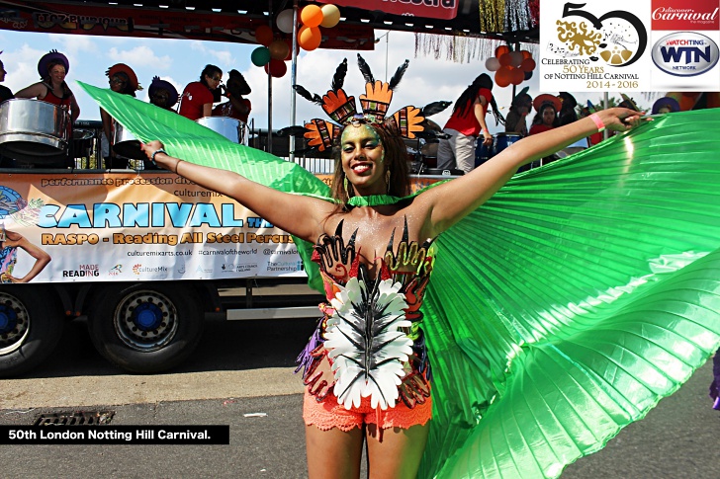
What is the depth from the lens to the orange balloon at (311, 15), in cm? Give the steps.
Edge pixels: (299, 15), (323, 15)
True size across the view ~ 22.9 cm
Apparent size = 323 - 299 = 24 px
Focal length ~ 630 px
Distance from the camera = focal length * true size / apparent size = 630 * 22.9 / 24 = 601.1 cm
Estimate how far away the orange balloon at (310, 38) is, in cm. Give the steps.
Edge pixels: (309, 27), (309, 51)
True size across the view ~ 24.2 cm
Apparent size = 51 - 27 = 24 px
Distance from the camera = focal length * true size / apparent size = 630 * 24.2 / 24 = 635.2 cm
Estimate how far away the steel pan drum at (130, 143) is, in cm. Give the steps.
Edge pixels: (112, 129), (146, 158)
True size across the view ~ 38.0 cm
Apparent size = sqrt((146 - 112)**2 + (158 - 129)**2) = 45 px
Distance from the camera = focal length * true size / apparent size = 630 * 38.0 / 45 = 532.0 cm
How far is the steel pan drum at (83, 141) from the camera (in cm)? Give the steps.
Edge pixels: (83, 129), (83, 157)
True size across the view ~ 27.0 cm
Apparent size = 157 - 129 = 28 px
Distance from the camera = focal length * true size / apparent size = 630 * 27.0 / 28 = 607.5 cm
